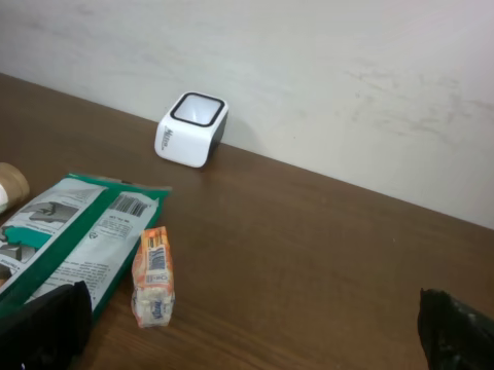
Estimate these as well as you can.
What forward advance puts the fingertips level with the orange-red packet? Roughly is fine. Spell it out.
Answer:
one hundred twenty-six millimetres
What's the horizontal offset of the orange-red packet from the tool tip in this view? Roughly is fine. Spell it out.
Answer:
left by seventy-five millimetres
